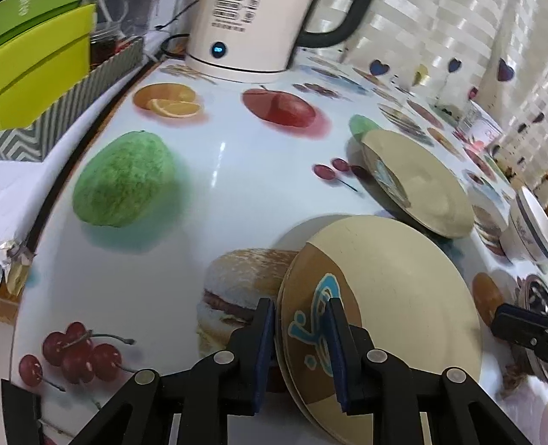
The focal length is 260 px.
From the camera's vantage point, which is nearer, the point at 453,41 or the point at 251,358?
the point at 251,358

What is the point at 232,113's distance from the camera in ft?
0.77

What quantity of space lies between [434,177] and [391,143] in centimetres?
6.6

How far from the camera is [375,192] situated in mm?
224

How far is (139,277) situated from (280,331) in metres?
0.08

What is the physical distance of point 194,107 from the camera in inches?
8.93

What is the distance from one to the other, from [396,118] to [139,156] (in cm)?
37.0

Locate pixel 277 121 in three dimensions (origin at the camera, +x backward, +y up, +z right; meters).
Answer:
(-0.247, 0.100, 0.002)

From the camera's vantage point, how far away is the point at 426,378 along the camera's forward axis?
0.193ft

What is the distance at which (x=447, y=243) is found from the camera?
214 mm

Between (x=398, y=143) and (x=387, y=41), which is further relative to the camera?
(x=387, y=41)

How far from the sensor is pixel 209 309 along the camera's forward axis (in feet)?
0.42

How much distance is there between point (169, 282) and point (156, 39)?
43.8 cm

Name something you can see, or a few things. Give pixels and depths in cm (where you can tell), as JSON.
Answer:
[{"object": "fruit-print tablecloth", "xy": [196, 133], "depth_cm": 20.5}, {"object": "white kettle", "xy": [256, 9]}, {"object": "beige plate", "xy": [402, 296], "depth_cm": 15.2}]

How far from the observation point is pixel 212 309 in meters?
0.13

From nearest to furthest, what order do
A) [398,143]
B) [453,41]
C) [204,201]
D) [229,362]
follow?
[229,362] < [204,201] < [398,143] < [453,41]

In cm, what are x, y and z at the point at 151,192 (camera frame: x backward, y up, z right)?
(-15.9, 2.0, -8.0)

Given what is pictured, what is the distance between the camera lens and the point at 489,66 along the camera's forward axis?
417 millimetres
